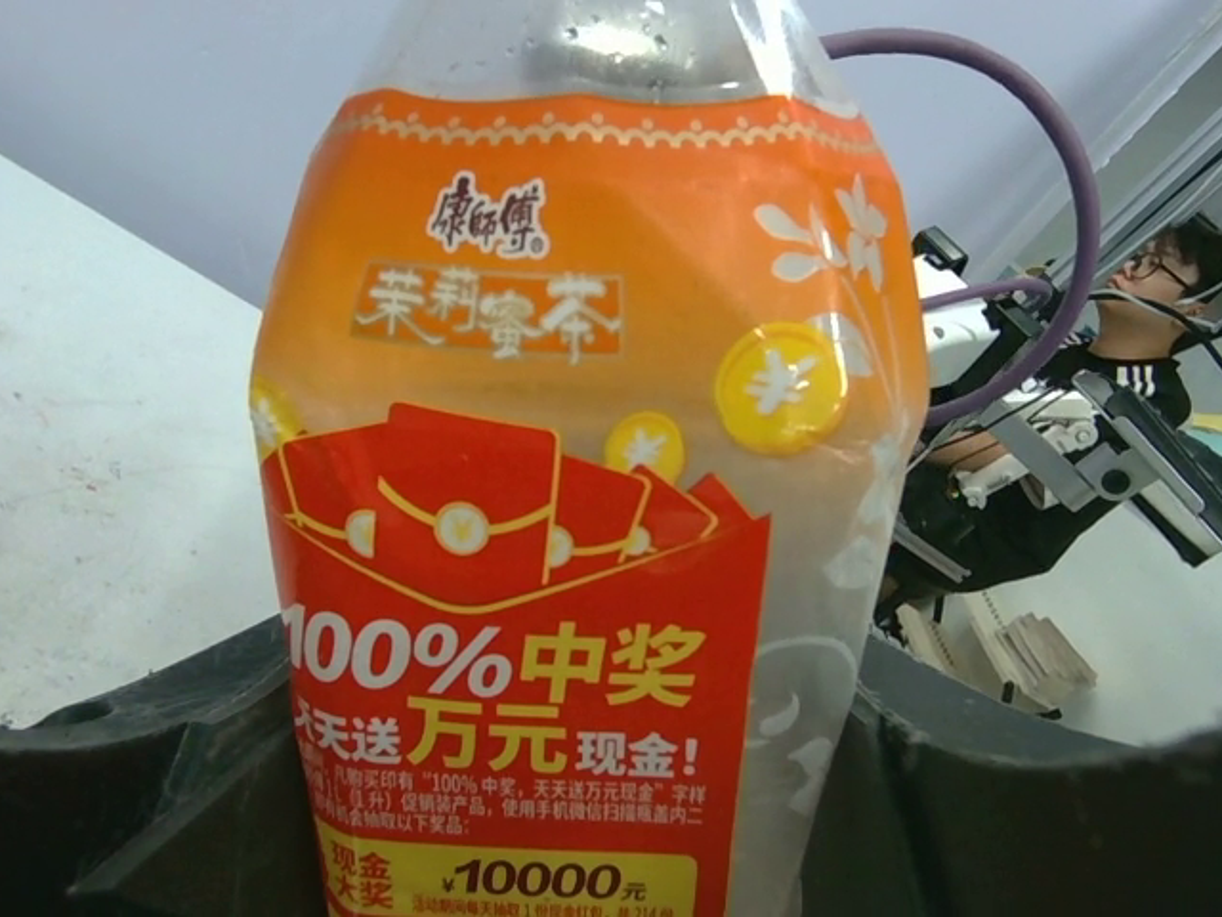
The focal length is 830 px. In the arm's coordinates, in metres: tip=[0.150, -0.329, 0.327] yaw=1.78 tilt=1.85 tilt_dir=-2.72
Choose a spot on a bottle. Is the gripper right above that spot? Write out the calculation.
Bottle: at (592, 354)
Where the gripper would land: below the image
Gap right in the image ≈ -0.035 m
Gap up in the image ≈ -0.058 m, after correcting for the viewing angle (in raw pixels, the point is above the landing spot)
Image right, in the arm's axes = (cos(yaw), sin(yaw)) = (cos(1.78), sin(1.78)) = (-0.208, 0.978)
Image up, in the arm's axes = (-sin(yaw), cos(yaw)) = (-0.978, -0.208)
Move = gap right × image right + gap up × image up = -0.035 × (-0.208, 0.978) + (-0.058) × (-0.978, -0.208) = (0.064, -0.022) m
Goal = tip + move = (0.150, -0.329) + (0.064, -0.022) = (0.214, -0.351) m
Length of the move = √(0.064² + (-0.022)²) = 0.068 m
Lined up (within 0.02 m)? 0.068 ≥ 0.02, so no
